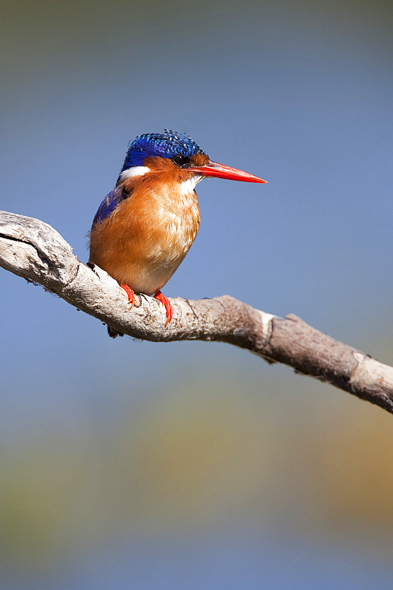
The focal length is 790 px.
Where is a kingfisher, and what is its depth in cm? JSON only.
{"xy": [153, 212], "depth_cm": 30.3}
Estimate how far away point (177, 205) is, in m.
0.311
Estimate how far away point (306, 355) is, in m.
0.294
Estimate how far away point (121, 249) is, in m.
0.302
